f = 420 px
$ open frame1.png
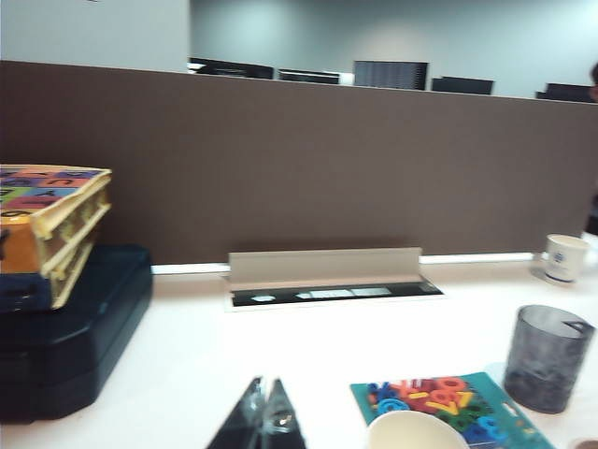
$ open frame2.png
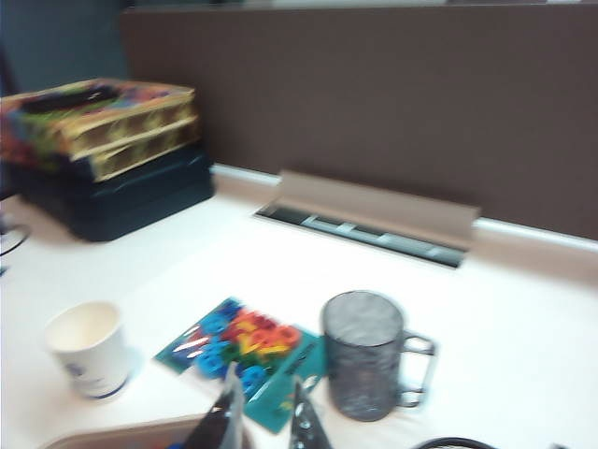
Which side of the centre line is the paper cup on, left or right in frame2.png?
Left
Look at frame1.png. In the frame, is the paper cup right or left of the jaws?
Right
